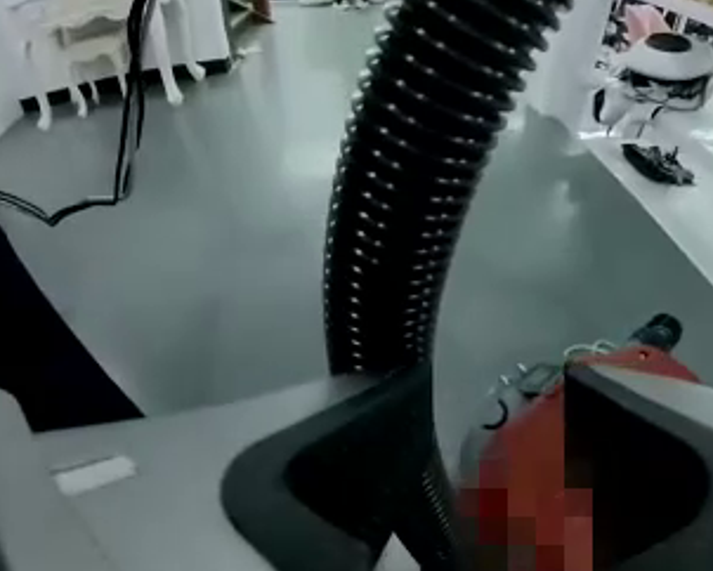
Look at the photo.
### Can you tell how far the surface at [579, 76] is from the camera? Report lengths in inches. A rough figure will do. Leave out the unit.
47

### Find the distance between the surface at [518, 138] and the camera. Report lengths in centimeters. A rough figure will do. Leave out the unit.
135

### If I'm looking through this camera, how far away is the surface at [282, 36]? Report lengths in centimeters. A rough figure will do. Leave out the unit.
254

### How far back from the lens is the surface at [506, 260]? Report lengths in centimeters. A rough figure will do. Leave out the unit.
96

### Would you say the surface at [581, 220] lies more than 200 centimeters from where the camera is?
no

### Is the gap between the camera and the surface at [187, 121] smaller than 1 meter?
no

